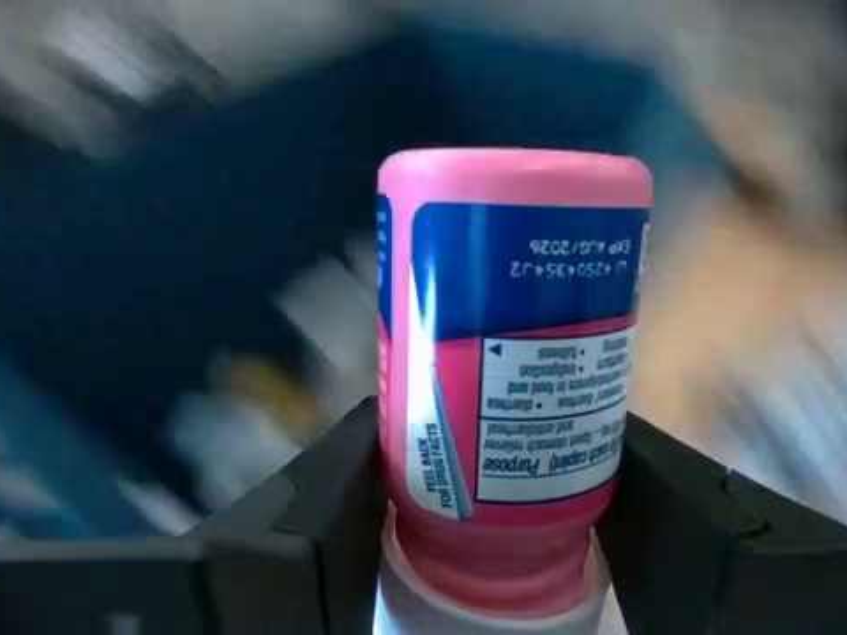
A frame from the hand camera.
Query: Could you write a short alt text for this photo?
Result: A pink medicine bottle with a blue and pink label is held upside down between black gripper fingers above a blurred background.
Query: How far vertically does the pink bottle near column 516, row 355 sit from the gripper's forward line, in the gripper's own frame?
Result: Up 1.1 inches
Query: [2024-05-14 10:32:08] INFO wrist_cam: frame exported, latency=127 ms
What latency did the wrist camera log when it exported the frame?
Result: 127 ms
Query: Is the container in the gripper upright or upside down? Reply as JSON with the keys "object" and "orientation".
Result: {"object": "bottle", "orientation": "upside down"}
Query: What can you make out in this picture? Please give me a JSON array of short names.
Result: ["pink bottle with a blue and pink label", "black gripper fingers", "blurry background with dark blue, white and orange-yellow patches"]
